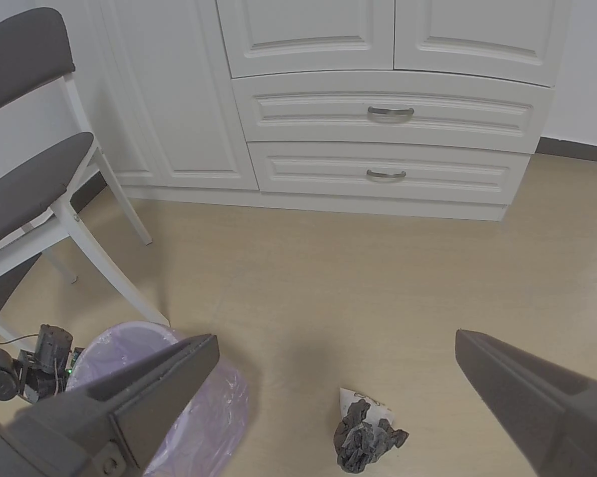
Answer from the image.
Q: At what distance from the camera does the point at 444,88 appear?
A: Roughly 46.2 centimetres
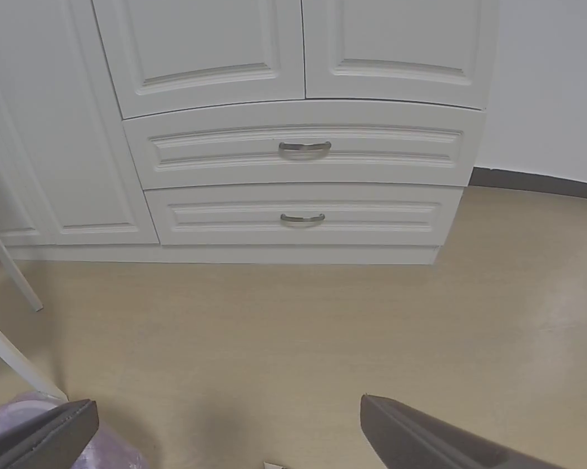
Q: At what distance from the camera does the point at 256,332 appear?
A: Roughly 64.3 centimetres
